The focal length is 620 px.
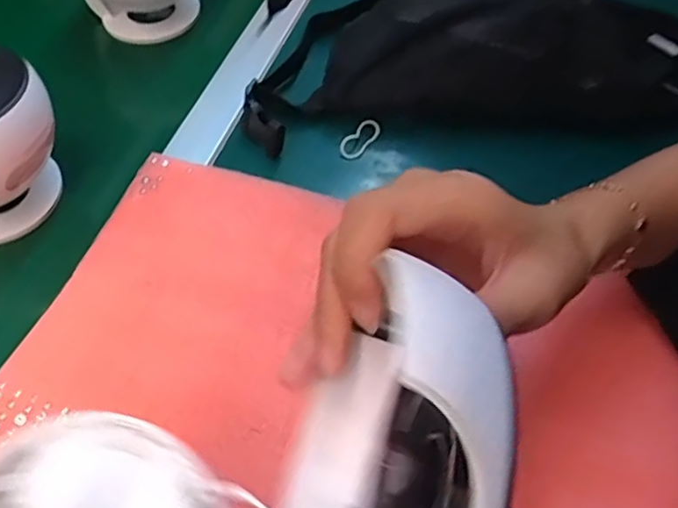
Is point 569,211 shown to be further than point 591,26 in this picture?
No

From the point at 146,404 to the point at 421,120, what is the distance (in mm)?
293

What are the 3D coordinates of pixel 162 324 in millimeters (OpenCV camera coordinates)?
(-108, 43, 366)

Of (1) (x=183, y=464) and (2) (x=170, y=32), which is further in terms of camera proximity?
(2) (x=170, y=32)

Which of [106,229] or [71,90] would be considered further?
[71,90]

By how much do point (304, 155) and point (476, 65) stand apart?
0.472 feet

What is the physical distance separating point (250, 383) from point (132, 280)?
10.4cm

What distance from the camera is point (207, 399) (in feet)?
1.128

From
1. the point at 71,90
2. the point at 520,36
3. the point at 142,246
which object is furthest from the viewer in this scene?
the point at 71,90

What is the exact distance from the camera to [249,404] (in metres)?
0.346

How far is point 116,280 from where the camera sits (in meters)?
0.381

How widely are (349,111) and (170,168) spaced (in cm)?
14.8

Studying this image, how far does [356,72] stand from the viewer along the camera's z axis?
489 millimetres

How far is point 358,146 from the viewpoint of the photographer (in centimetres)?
50.1

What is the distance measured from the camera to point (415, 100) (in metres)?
0.481

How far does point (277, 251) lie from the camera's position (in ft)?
1.348

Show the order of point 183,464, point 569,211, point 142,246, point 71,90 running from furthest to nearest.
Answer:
1. point 71,90
2. point 142,246
3. point 569,211
4. point 183,464

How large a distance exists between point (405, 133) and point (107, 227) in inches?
9.33

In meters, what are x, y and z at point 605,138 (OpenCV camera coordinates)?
(0.196, -0.088, 0.496)

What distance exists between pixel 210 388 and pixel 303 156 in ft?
0.660

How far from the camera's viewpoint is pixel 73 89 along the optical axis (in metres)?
1.055

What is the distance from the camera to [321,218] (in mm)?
423

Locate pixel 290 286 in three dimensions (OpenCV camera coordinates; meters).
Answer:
(-0.033, 0.020, 0.396)
